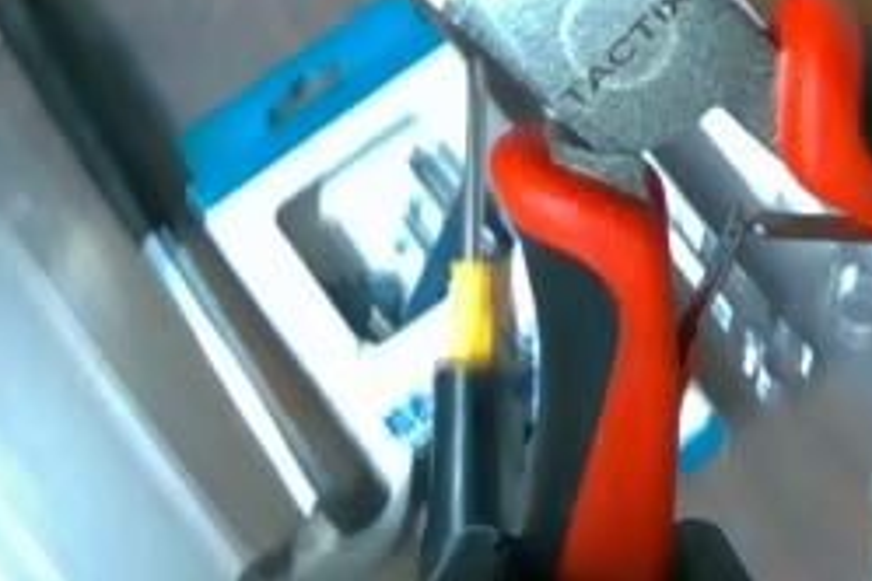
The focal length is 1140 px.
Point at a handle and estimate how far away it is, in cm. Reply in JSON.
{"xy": [604, 446], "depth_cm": 8.7}
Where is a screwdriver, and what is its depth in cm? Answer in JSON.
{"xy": [464, 386], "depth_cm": 27.3}
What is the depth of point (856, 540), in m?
0.314
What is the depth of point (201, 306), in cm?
29.7
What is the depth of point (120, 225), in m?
0.311
